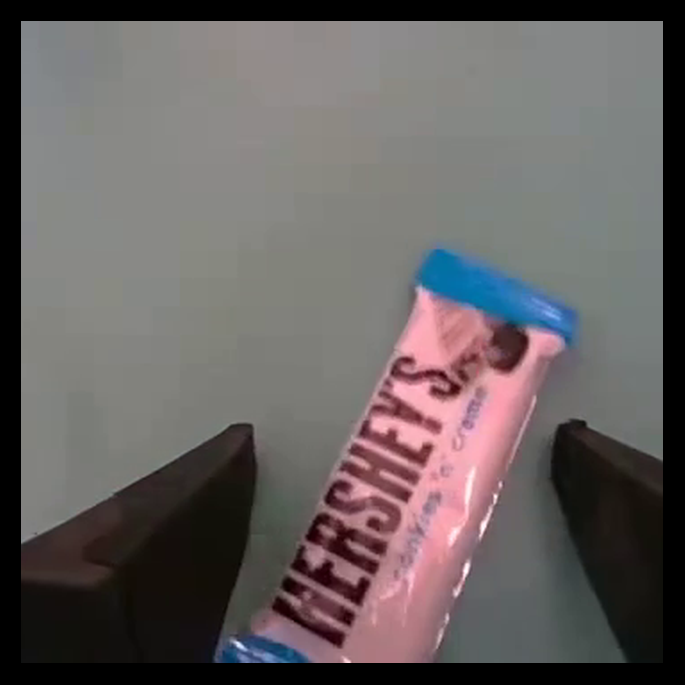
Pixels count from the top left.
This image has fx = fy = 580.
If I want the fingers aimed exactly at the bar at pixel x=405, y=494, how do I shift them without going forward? 0.1 cm to the left, then 0.3 cm down
